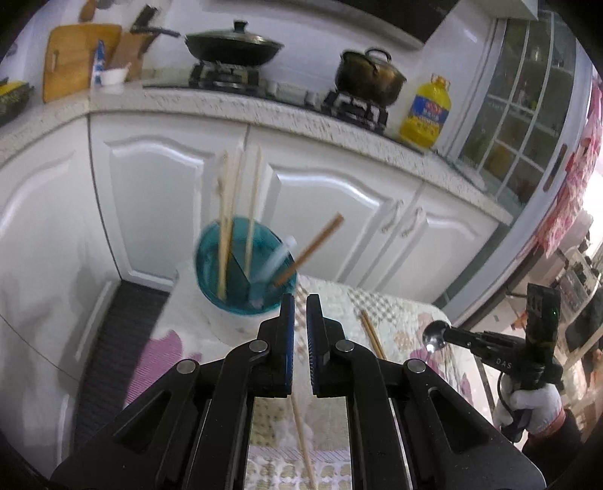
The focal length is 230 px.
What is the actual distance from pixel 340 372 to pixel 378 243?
24.57 inches

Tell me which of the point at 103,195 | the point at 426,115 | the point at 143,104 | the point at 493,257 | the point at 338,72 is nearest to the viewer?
the point at 143,104

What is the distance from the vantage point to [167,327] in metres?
0.284

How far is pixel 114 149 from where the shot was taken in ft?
1.352

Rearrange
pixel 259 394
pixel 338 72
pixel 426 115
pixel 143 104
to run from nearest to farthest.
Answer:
pixel 259 394
pixel 143 104
pixel 338 72
pixel 426 115

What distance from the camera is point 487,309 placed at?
0.847 meters

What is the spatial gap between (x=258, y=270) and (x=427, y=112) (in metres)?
0.934

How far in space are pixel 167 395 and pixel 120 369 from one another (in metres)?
0.812

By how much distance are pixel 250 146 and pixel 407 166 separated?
1.165 feet

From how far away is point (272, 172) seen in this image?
0.504m

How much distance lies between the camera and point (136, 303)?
72.6 centimetres

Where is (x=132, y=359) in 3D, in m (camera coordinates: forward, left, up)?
(0.572, 0.565, -0.383)

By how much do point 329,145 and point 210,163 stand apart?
26.5 centimetres

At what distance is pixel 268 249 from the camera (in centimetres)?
30.5

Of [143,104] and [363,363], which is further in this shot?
[143,104]

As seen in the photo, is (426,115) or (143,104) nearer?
(143,104)

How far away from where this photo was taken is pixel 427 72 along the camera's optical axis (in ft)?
2.351

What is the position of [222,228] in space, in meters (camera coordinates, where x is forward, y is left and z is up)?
(0.267, 0.091, 0.022)

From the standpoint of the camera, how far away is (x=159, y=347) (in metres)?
0.257

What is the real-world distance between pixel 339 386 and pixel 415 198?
59.6cm

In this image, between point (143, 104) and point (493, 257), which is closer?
point (143, 104)

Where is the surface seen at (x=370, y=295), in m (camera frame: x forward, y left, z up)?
(0.447, -0.145, -0.099)

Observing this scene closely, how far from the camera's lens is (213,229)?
0.860 feet
